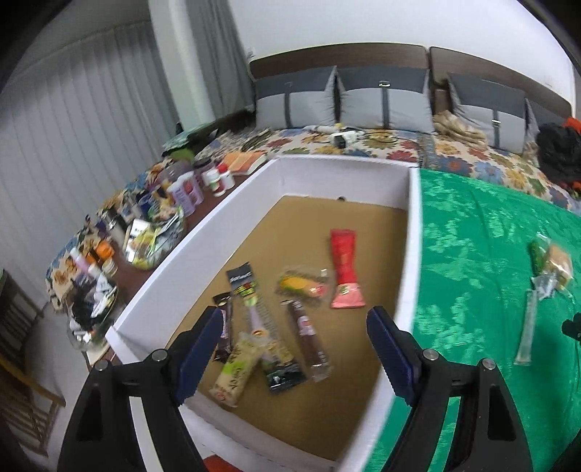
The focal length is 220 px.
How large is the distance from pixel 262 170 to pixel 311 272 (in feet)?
0.805

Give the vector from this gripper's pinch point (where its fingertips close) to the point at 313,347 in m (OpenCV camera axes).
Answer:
(0.025, 0.087, 0.128)

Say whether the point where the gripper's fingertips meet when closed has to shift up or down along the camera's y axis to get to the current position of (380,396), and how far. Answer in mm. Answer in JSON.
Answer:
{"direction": "down", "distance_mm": 72}

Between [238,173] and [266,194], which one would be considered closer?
[266,194]

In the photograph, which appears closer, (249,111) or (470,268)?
(470,268)

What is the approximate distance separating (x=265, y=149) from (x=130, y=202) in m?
0.716

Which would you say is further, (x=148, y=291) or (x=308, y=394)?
(x=148, y=291)

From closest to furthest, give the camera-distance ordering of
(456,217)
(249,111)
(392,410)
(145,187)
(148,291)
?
(392,410) → (148,291) → (456,217) → (145,187) → (249,111)

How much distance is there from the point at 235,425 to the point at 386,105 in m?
1.405

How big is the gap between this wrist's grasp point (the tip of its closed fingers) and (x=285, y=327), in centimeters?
17.4

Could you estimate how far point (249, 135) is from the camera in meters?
1.289

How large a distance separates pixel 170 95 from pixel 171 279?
320.0cm

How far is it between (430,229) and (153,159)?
9.891 ft

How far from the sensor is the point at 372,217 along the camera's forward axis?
0.425 m

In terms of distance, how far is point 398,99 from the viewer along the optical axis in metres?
0.945

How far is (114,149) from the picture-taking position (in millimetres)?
1774

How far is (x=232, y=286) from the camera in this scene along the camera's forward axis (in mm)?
356

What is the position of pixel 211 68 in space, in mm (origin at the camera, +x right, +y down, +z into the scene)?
(-608, -1354, 1175)

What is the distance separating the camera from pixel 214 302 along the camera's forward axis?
0.332 m

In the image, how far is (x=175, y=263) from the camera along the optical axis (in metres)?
0.299

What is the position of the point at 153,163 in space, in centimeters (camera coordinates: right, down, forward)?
(-178.4, -109.7, 229.4)

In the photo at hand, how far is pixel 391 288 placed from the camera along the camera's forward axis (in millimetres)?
302

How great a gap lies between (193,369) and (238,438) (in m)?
0.123

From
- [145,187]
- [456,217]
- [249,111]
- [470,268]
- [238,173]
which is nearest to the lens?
[470,268]

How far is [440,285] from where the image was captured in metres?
0.288

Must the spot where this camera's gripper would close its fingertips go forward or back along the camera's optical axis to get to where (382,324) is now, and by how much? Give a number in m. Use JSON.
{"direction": "back", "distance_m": 0.037}

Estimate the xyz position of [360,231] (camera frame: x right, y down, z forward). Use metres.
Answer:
(0.123, -0.034, 0.401)
